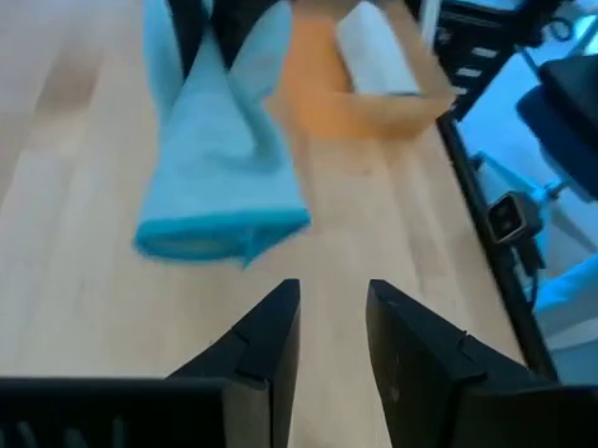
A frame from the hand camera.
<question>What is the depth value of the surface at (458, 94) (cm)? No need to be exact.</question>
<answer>83 cm</answer>
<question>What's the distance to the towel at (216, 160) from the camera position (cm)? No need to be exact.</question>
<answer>21 cm</answer>
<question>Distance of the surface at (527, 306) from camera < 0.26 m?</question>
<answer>no</answer>
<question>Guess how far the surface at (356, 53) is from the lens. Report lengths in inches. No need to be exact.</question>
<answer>21 in</answer>
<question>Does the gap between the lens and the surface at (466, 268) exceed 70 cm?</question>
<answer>no</answer>
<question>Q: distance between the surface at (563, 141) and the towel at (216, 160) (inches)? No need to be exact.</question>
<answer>52 in</answer>
